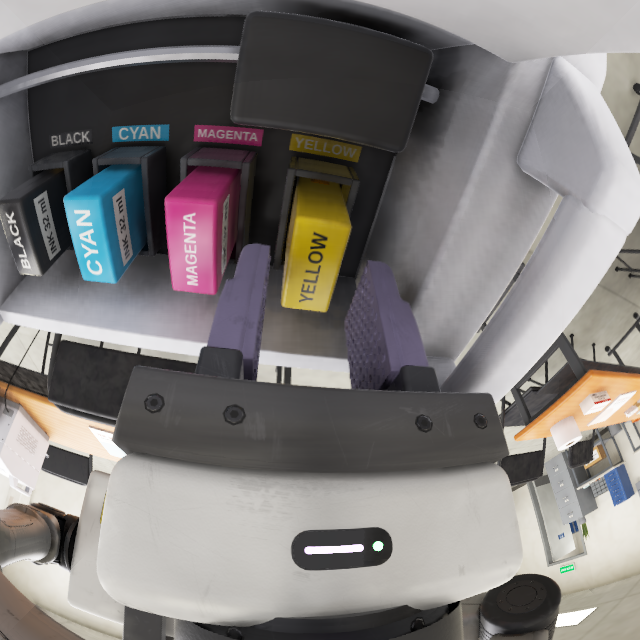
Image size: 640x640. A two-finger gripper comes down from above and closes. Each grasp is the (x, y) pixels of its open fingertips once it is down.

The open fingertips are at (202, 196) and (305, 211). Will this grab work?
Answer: No

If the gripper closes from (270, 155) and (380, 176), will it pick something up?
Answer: No

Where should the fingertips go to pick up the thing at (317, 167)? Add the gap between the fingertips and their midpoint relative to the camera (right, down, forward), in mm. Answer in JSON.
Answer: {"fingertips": [[268, 227], [355, 240]], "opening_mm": 47, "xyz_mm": [-4, -45, 156]}

